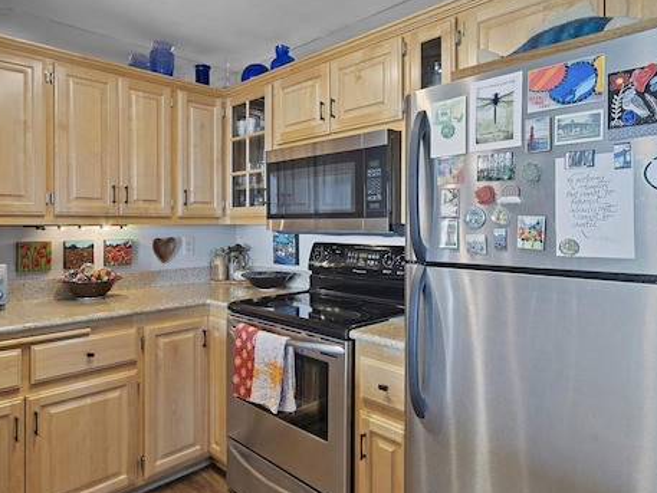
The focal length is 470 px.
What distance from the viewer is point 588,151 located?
41.9 inches

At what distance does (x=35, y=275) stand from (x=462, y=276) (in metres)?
2.24

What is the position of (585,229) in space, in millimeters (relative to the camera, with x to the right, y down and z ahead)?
(565, -40, 1068)

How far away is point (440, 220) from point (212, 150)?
6.34 feet

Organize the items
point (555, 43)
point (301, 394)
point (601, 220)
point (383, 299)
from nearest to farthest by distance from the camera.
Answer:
1. point (601, 220)
2. point (555, 43)
3. point (301, 394)
4. point (383, 299)

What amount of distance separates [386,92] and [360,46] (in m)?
0.28

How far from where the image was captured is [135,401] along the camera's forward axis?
2.18m

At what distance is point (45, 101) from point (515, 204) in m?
2.14

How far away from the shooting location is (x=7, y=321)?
184cm

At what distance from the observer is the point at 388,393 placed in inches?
64.7

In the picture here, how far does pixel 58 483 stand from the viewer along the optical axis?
1933 mm

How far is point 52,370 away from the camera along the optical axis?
1892 millimetres

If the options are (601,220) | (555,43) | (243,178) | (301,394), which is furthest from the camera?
(243,178)

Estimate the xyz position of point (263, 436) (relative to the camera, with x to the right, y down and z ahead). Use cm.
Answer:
(-29, 84, 210)

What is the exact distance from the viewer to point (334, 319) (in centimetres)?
189

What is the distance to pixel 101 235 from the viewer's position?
105 inches

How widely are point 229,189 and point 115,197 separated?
0.71 m

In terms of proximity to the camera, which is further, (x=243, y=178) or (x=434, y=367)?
(x=243, y=178)

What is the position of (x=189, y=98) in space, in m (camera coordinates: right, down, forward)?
(-0.84, -0.89, 2.72)

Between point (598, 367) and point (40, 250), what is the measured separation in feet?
8.30

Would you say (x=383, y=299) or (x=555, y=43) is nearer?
(x=555, y=43)

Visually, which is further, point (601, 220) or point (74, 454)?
point (74, 454)

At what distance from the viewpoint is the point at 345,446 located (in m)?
1.77
